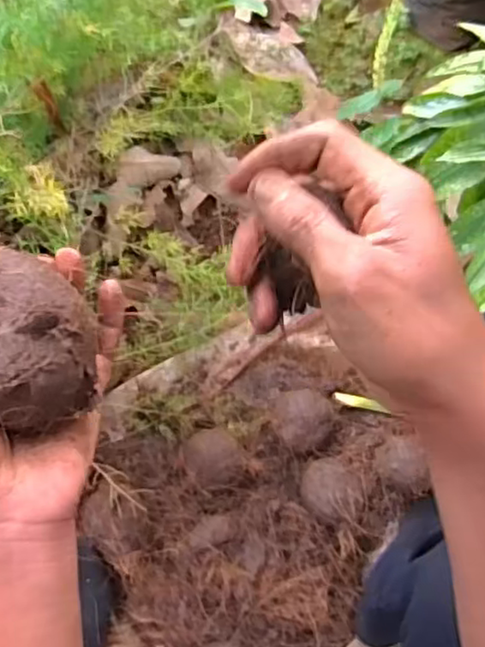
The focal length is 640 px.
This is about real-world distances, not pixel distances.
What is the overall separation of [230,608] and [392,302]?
57.7 centimetres

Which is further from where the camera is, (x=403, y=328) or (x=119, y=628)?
(x=119, y=628)

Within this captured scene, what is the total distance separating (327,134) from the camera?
0.262m

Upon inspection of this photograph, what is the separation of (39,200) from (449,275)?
16.33 inches

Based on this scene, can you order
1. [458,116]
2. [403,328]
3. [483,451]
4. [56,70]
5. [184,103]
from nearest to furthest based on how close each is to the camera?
[403,328] → [483,451] → [458,116] → [56,70] → [184,103]

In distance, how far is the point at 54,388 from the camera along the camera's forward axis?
25.2 centimetres

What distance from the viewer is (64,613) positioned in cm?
25.8

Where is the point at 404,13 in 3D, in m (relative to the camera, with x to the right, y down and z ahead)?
(0.231, -0.446, 0.992)

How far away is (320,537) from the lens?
72.8 centimetres

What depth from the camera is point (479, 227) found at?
60.2 cm

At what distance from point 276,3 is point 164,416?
2.244ft

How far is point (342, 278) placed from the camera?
0.235 m

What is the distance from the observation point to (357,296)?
233 millimetres

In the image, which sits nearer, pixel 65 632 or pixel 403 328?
pixel 403 328

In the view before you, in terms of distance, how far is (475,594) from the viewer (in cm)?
28.3

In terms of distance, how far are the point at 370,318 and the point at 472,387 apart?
0.048 meters

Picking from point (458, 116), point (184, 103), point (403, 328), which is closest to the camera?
point (403, 328)

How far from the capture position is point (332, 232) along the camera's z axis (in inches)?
9.56

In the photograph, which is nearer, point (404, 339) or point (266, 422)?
point (404, 339)

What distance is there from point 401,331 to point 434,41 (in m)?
0.878

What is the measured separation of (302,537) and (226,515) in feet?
0.303

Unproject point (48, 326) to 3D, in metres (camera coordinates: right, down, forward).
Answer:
(-0.078, 0.002, 0.250)

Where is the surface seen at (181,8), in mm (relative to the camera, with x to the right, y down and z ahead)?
(-75, -366, 781)
